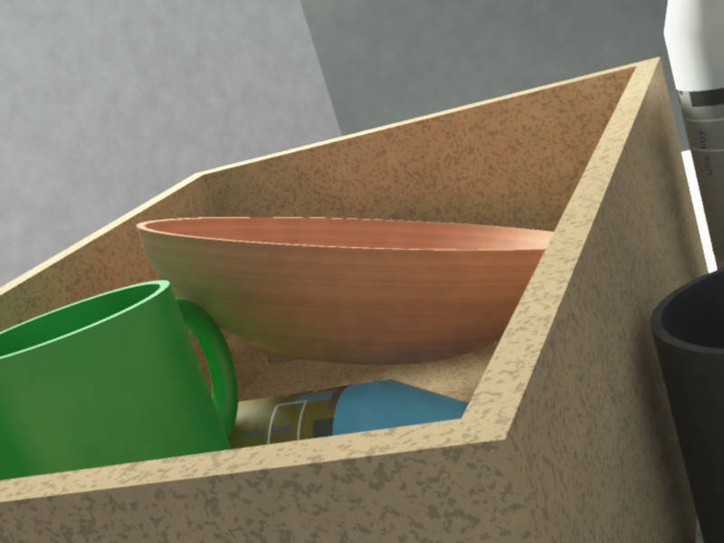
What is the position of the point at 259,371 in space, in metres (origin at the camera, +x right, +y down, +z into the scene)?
(-0.059, 0.057, 0.621)

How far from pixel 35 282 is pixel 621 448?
11.11 inches

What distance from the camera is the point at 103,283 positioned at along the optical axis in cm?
50.2

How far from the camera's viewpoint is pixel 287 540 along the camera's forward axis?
200mm

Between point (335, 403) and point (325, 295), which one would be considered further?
point (335, 403)

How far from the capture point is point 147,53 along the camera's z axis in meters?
3.48

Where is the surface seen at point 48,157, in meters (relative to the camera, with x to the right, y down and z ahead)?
(-0.926, -0.338, 3.215)

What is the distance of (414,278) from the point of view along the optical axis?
36.9 centimetres

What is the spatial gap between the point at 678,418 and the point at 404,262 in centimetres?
10.6

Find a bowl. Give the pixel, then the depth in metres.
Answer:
(349,282), 0.369 metres

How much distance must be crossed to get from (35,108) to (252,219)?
2.85m

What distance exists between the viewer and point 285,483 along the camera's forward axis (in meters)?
0.20

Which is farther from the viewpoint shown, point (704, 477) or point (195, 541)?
point (704, 477)

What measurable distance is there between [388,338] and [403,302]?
0.02 metres

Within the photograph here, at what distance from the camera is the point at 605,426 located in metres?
0.25

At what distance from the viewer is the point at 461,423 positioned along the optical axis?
0.622 feet

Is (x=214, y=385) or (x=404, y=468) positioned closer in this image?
(x=404, y=468)

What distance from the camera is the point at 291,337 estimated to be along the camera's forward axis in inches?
15.66
